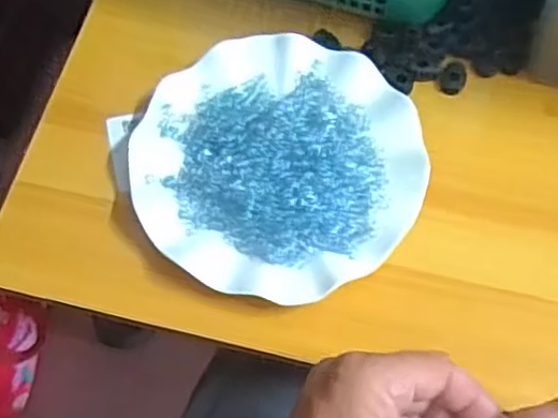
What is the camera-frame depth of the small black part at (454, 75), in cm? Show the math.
Opposite edges: (452, 60), (452, 96)
True size across the view ≈ 2.5 cm
Size in the image = 96 - 60 = 36 px
Focal length ≈ 680 px
Distance = focal length * true size / size in the image = 680 * 2.5 / 36 = 47.2 cm
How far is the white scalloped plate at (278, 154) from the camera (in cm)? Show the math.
Opposite edges: (127, 169), (429, 169)
True size across the view ≈ 19.2 cm
Size in the image = 429 - 127 = 302 px
Distance = focal length * true size / size in the image = 680 * 19.2 / 302 = 43.2 cm
